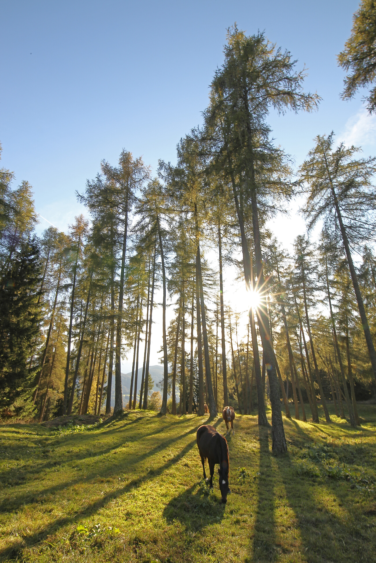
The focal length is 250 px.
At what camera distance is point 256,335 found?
1786 centimetres

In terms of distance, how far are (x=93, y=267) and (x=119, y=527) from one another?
18329 millimetres

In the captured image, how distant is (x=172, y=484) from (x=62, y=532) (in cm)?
331

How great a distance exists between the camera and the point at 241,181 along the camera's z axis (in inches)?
464

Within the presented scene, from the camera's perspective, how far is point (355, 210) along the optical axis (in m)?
14.8

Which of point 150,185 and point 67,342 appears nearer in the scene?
point 150,185

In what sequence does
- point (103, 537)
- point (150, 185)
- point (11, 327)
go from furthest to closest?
1. point (150, 185)
2. point (11, 327)
3. point (103, 537)

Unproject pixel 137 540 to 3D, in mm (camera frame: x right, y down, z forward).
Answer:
(-865, 4425, 4328)

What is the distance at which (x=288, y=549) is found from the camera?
14.0ft

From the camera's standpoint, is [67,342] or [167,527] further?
[67,342]

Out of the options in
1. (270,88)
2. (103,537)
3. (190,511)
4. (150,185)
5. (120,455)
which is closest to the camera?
(103,537)

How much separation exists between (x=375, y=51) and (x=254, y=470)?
15.8m

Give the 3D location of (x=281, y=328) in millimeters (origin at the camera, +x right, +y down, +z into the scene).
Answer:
(9266, 4644, 25031)

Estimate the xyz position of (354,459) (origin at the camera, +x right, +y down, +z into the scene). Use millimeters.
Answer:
(6986, 7471, 10648)

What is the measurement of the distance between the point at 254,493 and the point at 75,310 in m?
21.7

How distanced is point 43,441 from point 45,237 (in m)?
18.0

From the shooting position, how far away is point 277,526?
16.4ft

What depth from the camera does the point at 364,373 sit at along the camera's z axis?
2742 centimetres

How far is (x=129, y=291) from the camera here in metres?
22.0

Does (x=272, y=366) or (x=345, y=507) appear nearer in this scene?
(x=345, y=507)

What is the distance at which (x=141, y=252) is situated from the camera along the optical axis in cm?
2019

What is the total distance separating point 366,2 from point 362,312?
1348cm

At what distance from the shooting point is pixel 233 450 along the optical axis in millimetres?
10406
